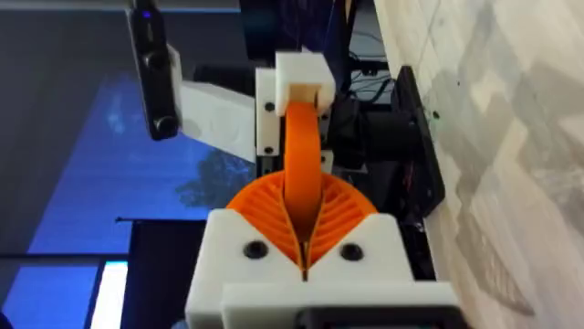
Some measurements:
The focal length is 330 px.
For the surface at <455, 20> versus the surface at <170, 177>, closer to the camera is the surface at <455, 20>.
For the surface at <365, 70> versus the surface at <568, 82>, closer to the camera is the surface at <568, 82>.
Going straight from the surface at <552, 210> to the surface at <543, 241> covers 2.3 cm.
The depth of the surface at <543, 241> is 22.2 cm.
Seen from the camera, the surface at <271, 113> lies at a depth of 26.1 cm.
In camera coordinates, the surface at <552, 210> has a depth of 21.5 cm.
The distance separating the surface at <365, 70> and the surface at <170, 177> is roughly 189.1 cm.
